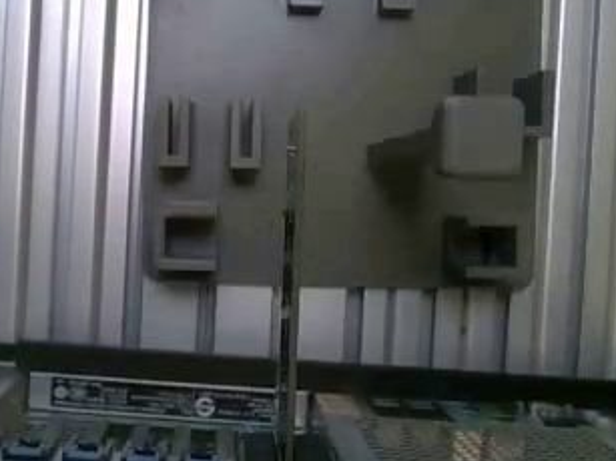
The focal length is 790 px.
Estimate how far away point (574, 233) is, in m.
0.423
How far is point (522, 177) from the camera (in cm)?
41.5
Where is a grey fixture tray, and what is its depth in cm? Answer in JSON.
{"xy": [372, 5], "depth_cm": 41.2}
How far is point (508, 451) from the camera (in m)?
0.323
